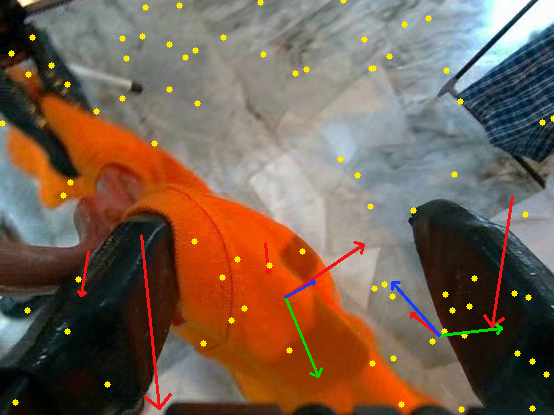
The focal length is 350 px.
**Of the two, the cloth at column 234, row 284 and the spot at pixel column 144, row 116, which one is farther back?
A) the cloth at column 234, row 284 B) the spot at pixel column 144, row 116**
B

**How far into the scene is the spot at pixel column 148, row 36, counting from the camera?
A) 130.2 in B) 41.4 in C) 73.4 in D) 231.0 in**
B

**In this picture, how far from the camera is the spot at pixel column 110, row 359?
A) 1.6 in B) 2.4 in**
B

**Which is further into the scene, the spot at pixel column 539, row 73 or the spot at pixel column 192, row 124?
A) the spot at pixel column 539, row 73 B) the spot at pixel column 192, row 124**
B

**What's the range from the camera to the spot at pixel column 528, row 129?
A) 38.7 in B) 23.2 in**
B

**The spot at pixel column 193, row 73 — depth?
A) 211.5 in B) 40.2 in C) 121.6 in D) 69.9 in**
B

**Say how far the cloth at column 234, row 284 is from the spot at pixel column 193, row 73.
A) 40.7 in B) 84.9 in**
A

